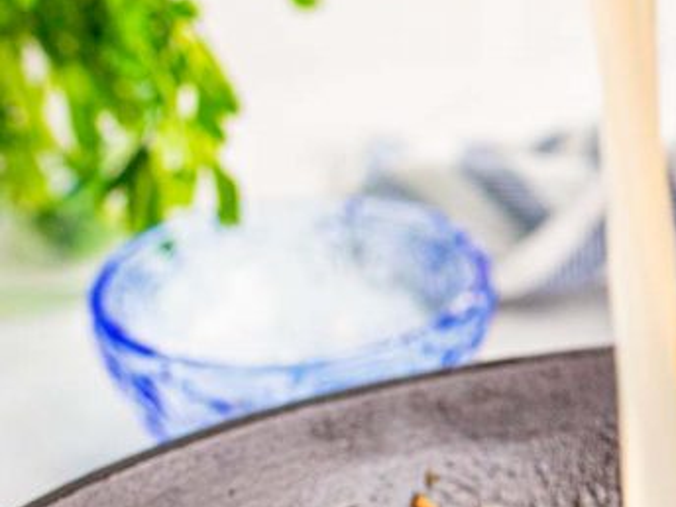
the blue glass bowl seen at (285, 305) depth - 0.879 m
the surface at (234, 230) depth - 0.878 m
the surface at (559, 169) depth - 0.940 m
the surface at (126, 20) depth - 0.859 m
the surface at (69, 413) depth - 0.888 m
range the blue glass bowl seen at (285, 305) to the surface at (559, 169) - 0.087 m
